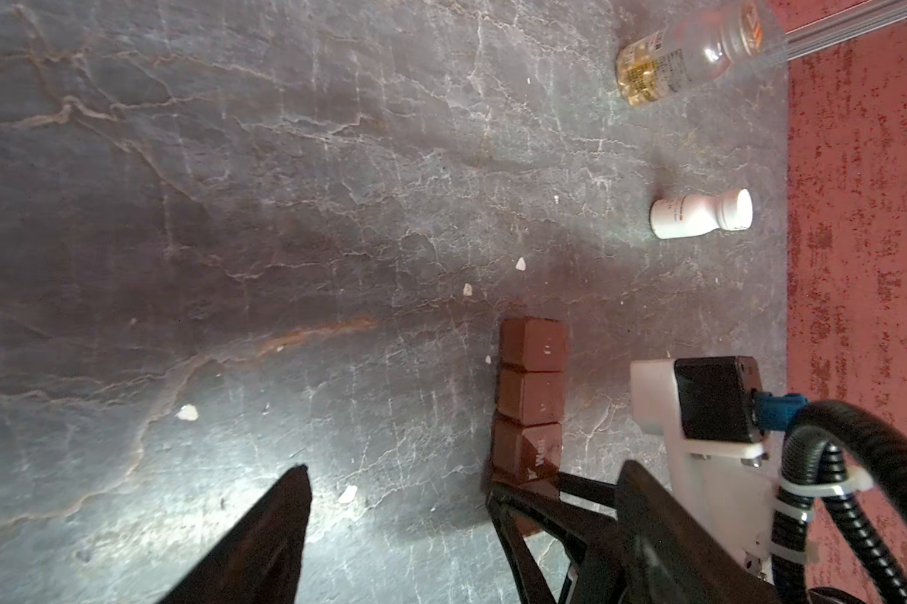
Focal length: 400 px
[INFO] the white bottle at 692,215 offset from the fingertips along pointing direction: 261 mm.
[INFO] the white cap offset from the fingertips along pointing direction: 241 mm.
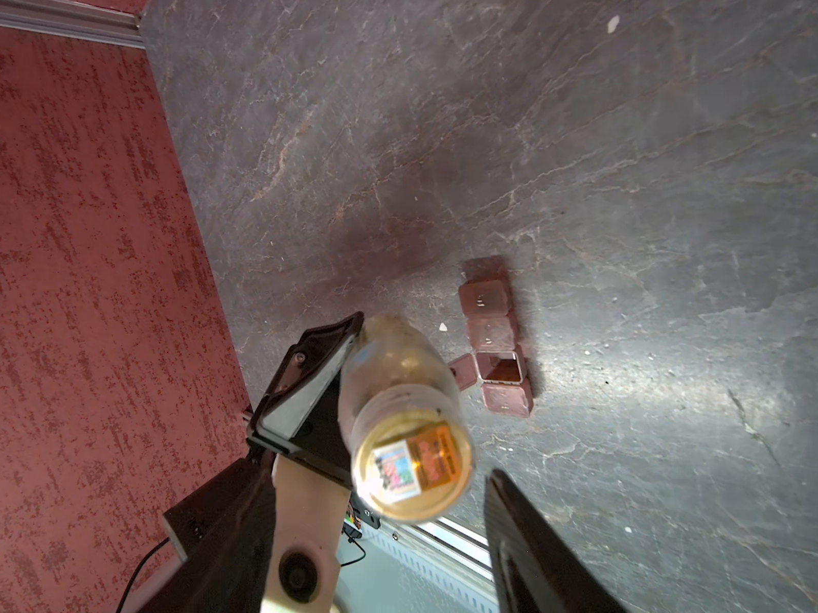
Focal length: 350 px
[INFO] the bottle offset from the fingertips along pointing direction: 18 mm.
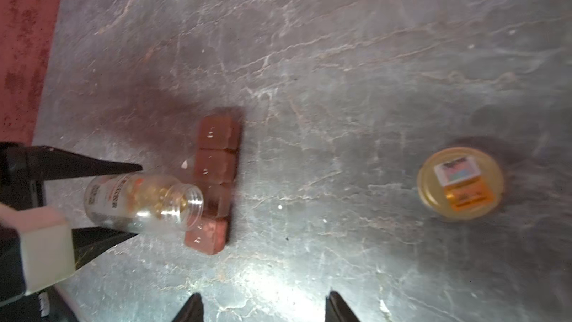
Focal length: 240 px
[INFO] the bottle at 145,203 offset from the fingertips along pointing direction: 96 mm.
